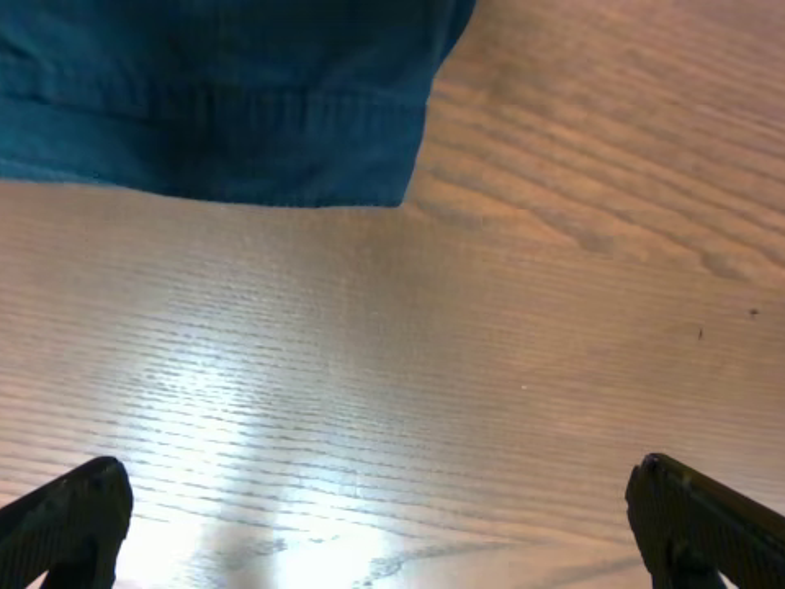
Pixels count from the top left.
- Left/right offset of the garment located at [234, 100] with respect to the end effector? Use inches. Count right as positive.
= -1.9
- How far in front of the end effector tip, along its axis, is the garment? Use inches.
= 4.4
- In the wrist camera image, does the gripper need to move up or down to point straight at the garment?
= up
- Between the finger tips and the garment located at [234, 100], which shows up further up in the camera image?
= the garment located at [234, 100]
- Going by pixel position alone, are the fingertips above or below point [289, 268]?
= below
